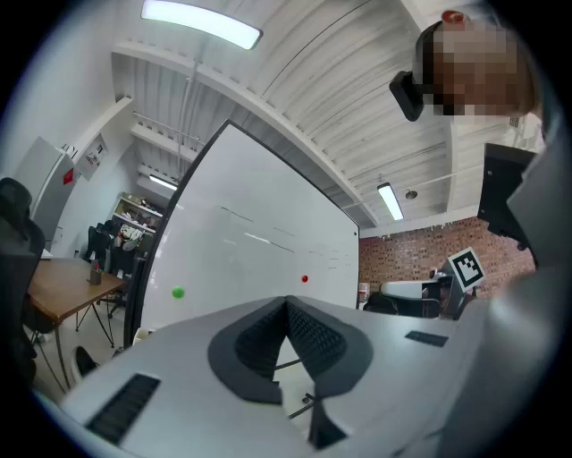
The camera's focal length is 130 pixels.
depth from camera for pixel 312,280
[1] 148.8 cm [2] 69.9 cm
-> [2]
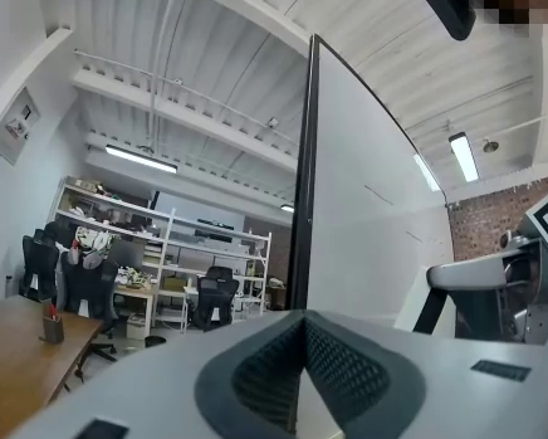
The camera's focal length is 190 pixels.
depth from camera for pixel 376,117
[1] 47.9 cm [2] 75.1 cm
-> [1]
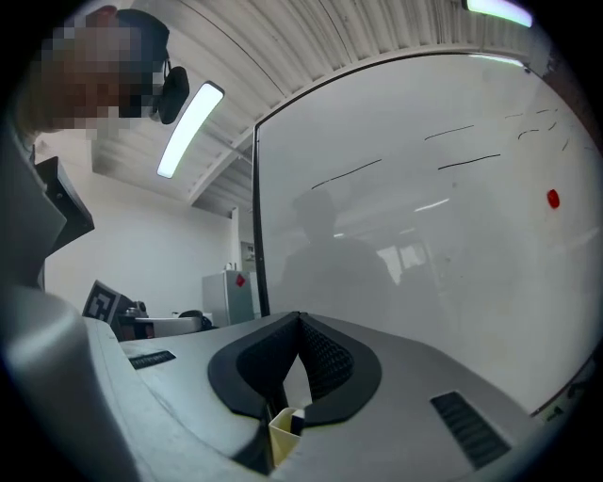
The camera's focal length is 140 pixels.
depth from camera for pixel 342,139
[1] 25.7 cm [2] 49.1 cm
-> [1]
